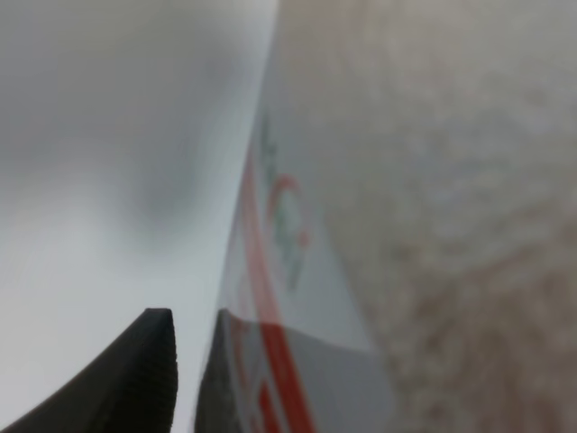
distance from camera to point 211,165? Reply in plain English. 0.25 meters or so.
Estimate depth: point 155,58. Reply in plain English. About 0.22 meters from the camera.
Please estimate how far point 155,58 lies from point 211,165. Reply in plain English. My estimate is 0.05 meters.
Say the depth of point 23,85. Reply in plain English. 0.19 meters from the camera.
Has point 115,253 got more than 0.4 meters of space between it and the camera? nope
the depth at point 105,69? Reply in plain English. Close to 0.21 meters.
